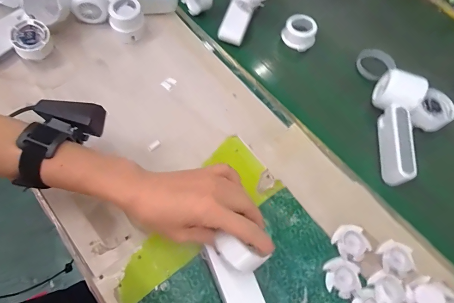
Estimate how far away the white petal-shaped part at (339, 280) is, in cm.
34.8
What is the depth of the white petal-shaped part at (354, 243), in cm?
36.3
